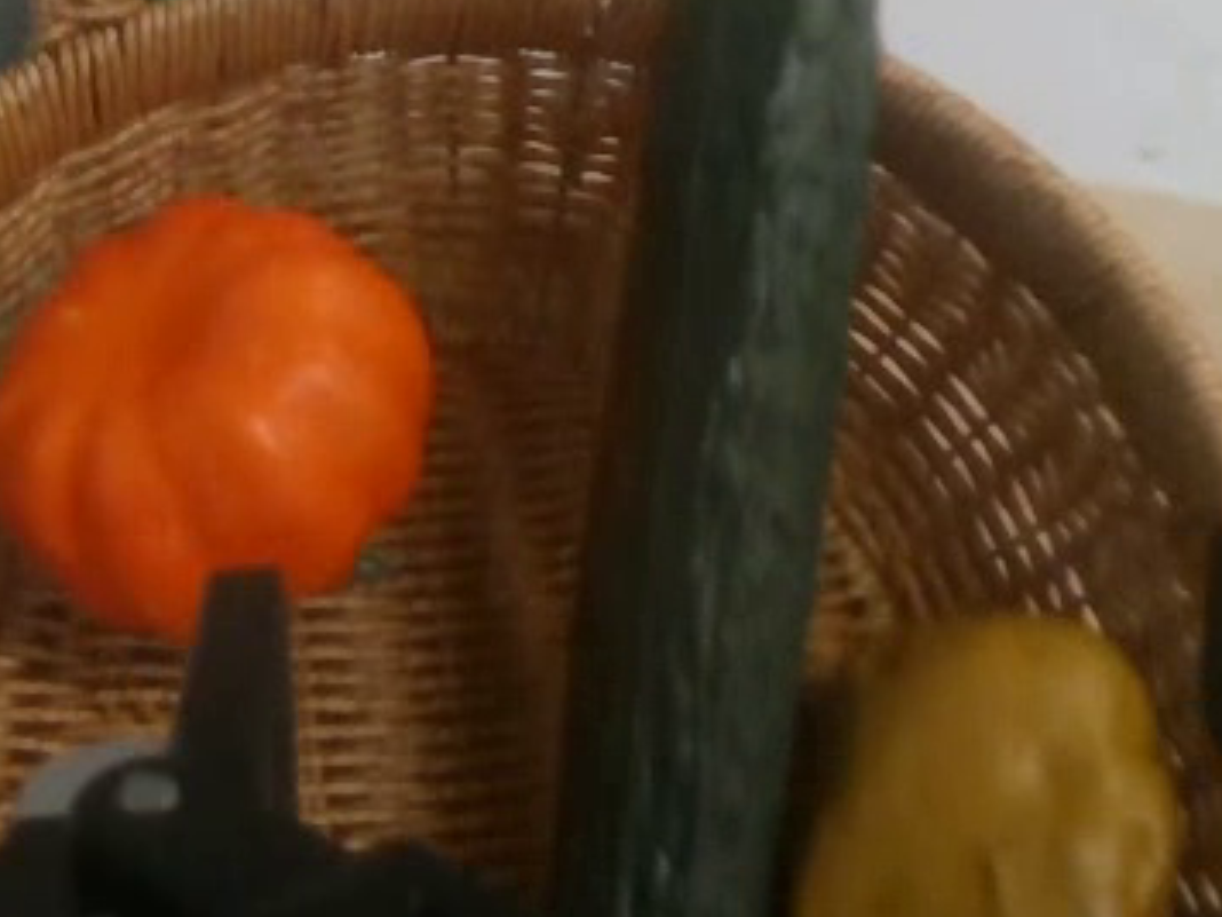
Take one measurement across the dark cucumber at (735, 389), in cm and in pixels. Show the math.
Real size ≈ 3.5 cm
Edges: (614, 373), (836, 403)
Size in pixels = √((836 − 614)² + (403 − 373)²) = 224 px
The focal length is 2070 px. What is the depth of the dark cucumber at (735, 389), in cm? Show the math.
Depth = focal length × real size / size in pixels = 2070 × 3.5 / 224 = 32.3 cm
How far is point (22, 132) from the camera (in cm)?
37.0
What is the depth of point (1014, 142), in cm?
35.6
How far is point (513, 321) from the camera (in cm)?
41.6
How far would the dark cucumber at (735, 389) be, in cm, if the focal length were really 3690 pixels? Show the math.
Depth = focal length × real size / size in pixels = 3690 × 3.5 / 224 = 57.7 cm
